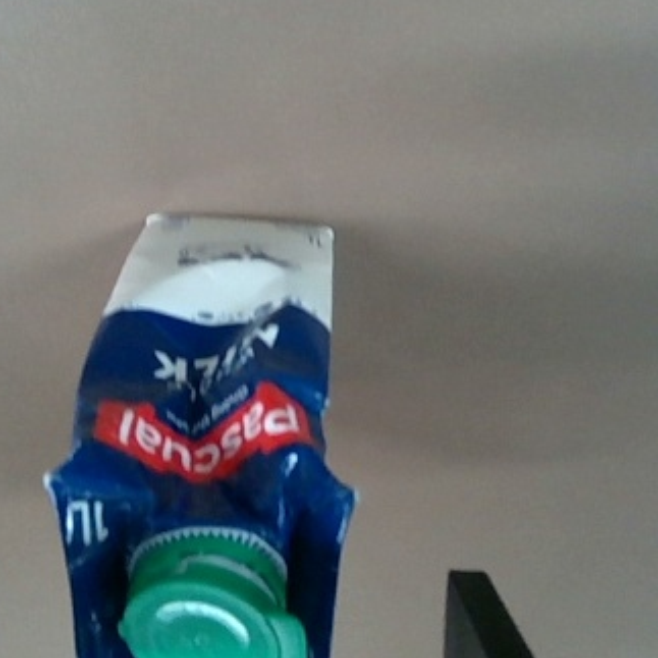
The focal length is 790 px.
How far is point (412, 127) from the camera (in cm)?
29.2
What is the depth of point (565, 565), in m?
0.360
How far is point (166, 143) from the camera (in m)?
0.299
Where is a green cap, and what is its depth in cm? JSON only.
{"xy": [208, 626], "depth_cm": 13.5}
